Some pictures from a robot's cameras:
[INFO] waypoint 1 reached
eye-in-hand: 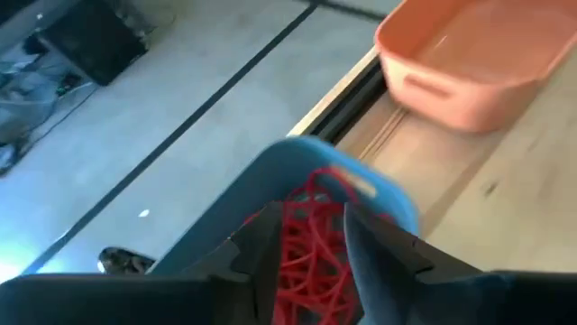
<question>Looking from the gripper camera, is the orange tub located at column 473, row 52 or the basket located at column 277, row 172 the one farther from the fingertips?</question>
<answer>orange tub</answer>
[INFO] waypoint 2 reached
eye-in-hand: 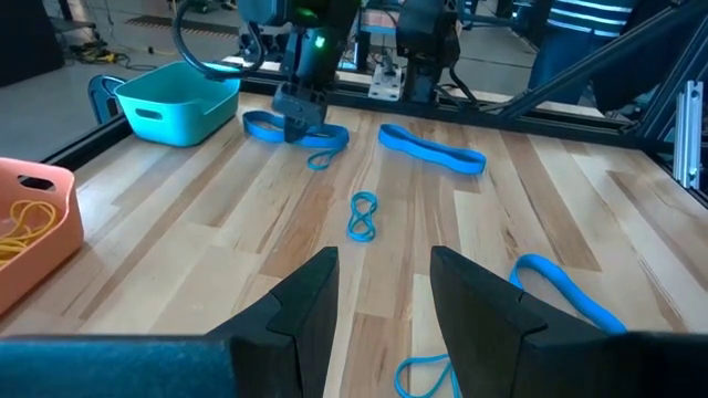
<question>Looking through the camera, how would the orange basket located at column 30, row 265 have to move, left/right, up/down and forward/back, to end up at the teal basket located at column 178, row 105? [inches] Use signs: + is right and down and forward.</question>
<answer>[+1.0, -5.9, +6.0]</answer>
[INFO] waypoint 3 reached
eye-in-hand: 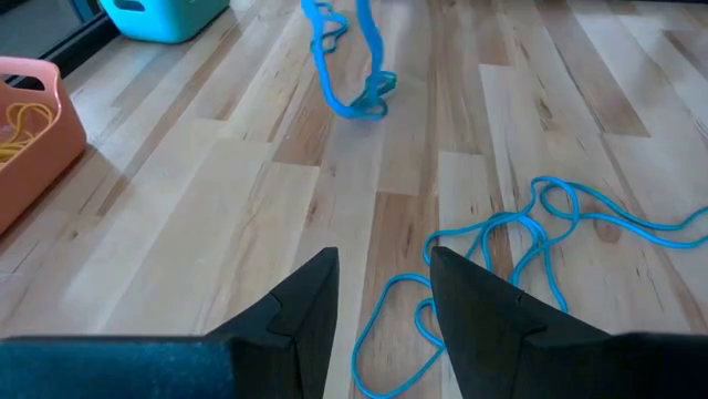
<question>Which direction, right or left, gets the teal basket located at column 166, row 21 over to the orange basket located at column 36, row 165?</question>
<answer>left</answer>
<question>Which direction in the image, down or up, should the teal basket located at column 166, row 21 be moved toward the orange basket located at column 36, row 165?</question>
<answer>down</answer>
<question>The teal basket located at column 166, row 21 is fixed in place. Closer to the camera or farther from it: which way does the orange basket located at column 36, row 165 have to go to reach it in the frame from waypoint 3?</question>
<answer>farther</answer>
